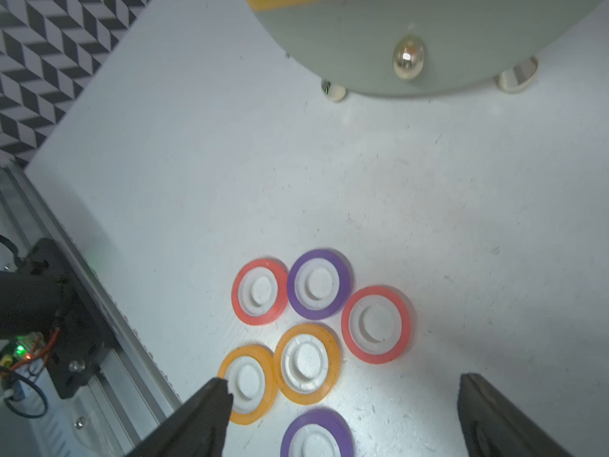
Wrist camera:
Give me the difference in range between the spot at pixel [258, 221] and the spot at pixel [528, 49], the first being farther. [inches] Roughly is fine. 4 inches
what is distance of the spot at pixel [128, 202] to the camera
[inches] Roughly is fine. 13 inches
Which is further off, the spot at pixel [468, 298] or the spot at pixel [35, 346]? the spot at pixel [35, 346]
